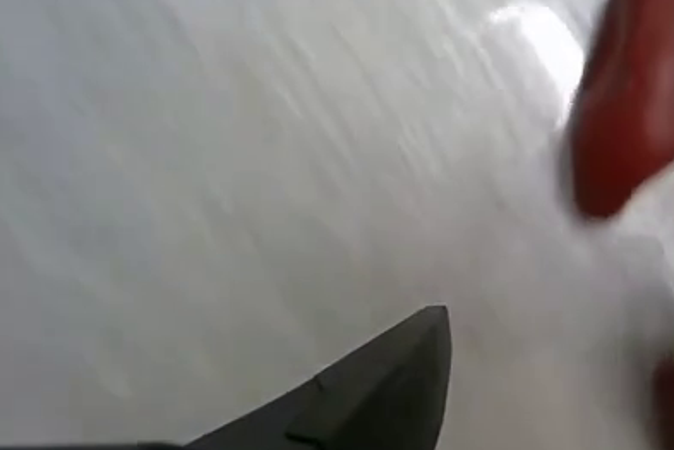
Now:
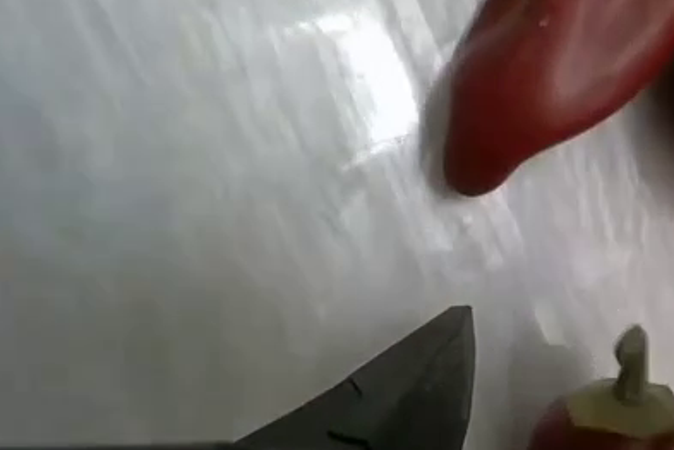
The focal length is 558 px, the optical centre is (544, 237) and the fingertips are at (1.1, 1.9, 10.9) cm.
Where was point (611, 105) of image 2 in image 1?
out of view
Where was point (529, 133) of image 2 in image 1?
[639, 162]
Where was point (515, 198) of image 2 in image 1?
[644, 208]
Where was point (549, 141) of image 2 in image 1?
[658, 165]
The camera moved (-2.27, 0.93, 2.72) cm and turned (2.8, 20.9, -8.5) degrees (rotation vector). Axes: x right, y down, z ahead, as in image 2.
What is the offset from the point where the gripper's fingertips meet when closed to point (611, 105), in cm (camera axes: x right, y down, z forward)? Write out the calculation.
Match in image 1: out of view, so can't triangulate
Estimated depth: about 11.6 cm
Right of the camera = (x - centre x) * depth / focal length = (611 - 544) * 11.6 / 558 = 1.4 cm
Down from the camera = (y - centre y) * depth / focal length = (105 - 237) * 11.6 / 558 = -2.7 cm
Offset = (right, down, depth) - fingertips = (1.4, -2.7, 11.6) - (1.1, 1.9, 10.9) = (0.3, -4.6, 0.7) cm
Between the fingers? no
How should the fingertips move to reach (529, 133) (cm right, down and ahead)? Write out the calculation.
Match in image 1: (639, 162)
Lens distortion: small
With the camera's turn undone = (639, 162) rotated by (-2.8, -20.9, 8.5) degrees = (442, 189)
Disparity in x = 442 - 529 = -87 px
Pixels from centre = 442 - 544 = -102 px
Depth = (focal length * move right - pixels from centre * move ahead) / disparity = (558 * (-2.27) - (-102) * 2.72) / (-87) = (-1266.66 - (-277.44)) / (-87) = -989.22 / (-87) = 11.4 cm
Right of the camera = (x - centre x) * depth / focal length = (529 - 544) * 11.4 / 558 = -0.3 cm
Down from the camera = (y - centre y) * depth / focal length = (133 - 237) * 11.4 / 558 = -2.1 cm
Offset = (right, down, depth) - fingertips = (-0.3, -2.1, 11.4) - (1.1, 1.9, 10.9) = (-1.4, -4.0, 0.5) cm
Between the fingers? no
